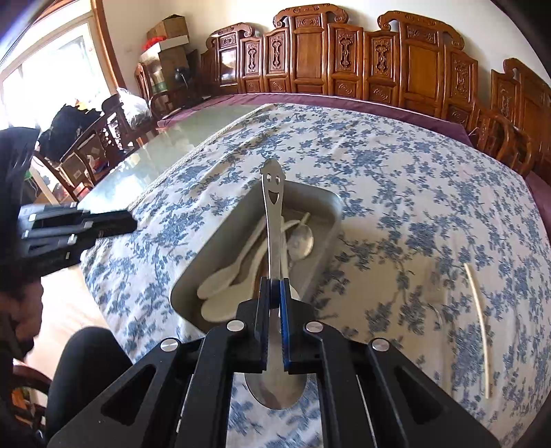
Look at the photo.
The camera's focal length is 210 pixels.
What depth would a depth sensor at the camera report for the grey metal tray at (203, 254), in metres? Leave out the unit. 0.228
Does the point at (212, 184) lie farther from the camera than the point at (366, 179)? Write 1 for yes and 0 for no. 1
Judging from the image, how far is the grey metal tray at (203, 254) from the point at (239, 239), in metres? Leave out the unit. 0.064
